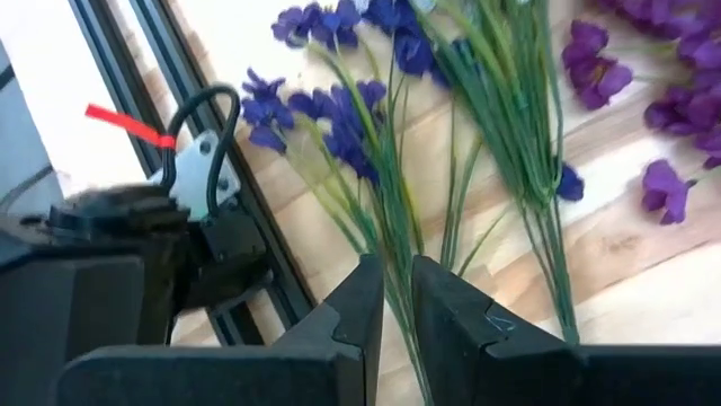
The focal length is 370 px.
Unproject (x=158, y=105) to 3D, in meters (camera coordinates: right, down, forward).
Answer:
(-0.164, -0.080, 0.288)

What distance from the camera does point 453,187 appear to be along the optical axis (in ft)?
0.740

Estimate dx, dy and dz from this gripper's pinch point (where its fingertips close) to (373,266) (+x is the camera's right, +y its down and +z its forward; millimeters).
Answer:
(-7, -3, -13)

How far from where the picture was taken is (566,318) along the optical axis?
0.203m

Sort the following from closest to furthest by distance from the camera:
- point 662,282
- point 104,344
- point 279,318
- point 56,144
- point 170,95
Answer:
point 104,344 → point 662,282 → point 279,318 → point 170,95 → point 56,144

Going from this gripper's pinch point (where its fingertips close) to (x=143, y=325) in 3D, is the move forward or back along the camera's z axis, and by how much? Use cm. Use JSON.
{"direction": "forward", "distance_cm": 3.1}

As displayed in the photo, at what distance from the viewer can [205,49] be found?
28.3 cm

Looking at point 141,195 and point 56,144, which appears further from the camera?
point 56,144

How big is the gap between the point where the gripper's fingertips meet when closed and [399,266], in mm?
124

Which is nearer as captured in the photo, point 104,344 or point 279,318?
point 104,344

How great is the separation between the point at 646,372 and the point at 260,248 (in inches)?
8.70

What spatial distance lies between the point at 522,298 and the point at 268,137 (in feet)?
0.646

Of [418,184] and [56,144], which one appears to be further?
[56,144]

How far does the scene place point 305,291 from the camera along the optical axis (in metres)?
0.247

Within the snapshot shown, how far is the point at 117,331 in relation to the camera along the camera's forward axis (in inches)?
5.06

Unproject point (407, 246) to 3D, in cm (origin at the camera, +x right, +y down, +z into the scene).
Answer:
(2.7, 2.5, 22.9)

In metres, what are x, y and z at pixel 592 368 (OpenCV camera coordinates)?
(0.022, 0.016, 0.035)

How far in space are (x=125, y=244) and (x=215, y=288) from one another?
89mm

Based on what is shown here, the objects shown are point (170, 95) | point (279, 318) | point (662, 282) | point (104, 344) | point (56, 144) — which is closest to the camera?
point (104, 344)

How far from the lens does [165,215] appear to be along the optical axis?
163 mm

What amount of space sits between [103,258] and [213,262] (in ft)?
0.259

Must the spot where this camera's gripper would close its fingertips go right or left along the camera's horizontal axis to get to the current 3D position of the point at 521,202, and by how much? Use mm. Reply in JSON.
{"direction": "right", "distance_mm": 81}

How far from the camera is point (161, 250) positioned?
0.474ft

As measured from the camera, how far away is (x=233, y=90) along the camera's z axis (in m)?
0.254

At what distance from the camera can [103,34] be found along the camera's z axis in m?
0.290

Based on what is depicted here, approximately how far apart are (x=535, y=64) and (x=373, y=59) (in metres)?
0.099

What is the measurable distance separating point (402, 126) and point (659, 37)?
0.472 ft
